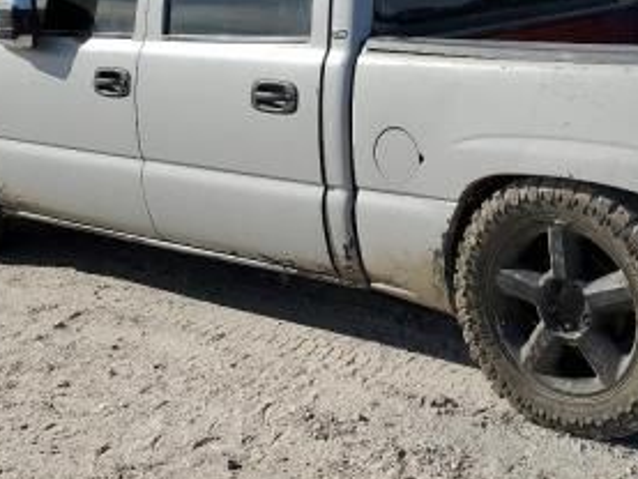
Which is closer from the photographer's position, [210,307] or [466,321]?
[466,321]

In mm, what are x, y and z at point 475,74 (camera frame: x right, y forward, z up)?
(483, 3784, 510)

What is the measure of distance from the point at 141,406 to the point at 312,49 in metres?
1.36

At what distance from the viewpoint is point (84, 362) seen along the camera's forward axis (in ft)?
15.9

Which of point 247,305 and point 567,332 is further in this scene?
point 247,305

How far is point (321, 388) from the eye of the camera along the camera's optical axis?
444cm

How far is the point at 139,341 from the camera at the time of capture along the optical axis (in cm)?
501

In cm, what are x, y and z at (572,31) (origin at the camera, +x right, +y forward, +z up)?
(100, 480, 83)

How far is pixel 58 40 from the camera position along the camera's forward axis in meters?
5.23

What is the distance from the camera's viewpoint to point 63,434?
167 inches

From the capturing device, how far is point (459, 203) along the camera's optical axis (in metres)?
3.93

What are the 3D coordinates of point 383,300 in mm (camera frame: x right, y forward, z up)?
(275, 5259, -258)

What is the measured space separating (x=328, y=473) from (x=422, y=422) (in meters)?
0.44

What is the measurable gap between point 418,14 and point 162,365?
63.9 inches

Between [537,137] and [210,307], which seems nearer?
[537,137]

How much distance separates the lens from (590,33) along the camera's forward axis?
4913 millimetres

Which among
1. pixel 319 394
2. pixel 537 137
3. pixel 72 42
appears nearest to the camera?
pixel 537 137

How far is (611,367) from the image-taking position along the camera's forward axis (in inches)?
146

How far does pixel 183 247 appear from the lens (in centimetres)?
498

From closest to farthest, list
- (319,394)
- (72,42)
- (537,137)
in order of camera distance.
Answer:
(537,137), (319,394), (72,42)

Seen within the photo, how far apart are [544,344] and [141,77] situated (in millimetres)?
1929

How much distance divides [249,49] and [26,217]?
1750 mm

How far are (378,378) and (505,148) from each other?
1.14m
